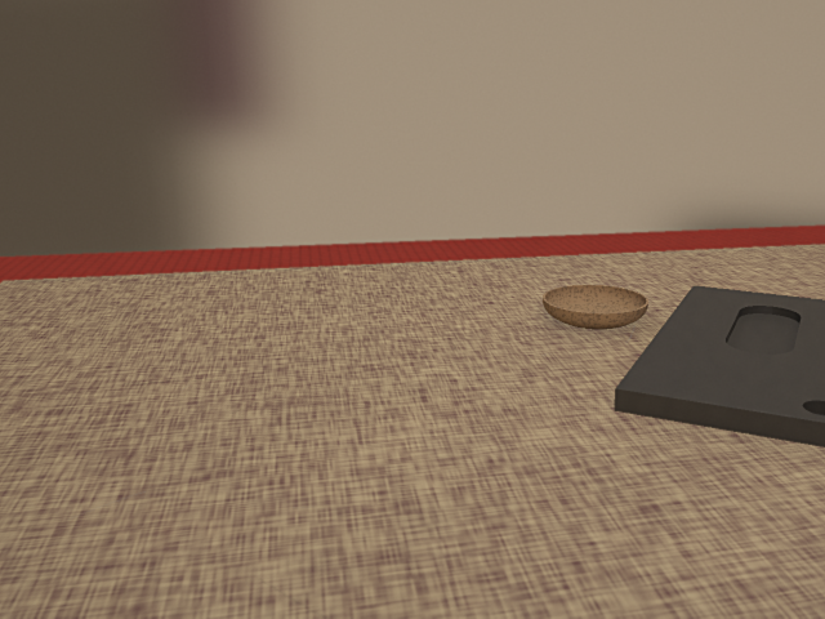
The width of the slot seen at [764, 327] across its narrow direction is 33 millimeters.
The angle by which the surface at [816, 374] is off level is 0°.
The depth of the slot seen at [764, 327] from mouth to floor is 5 millimeters.
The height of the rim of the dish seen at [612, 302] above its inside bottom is 9 millimeters.
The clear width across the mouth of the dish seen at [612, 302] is 58 millimeters.
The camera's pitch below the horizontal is 17°.
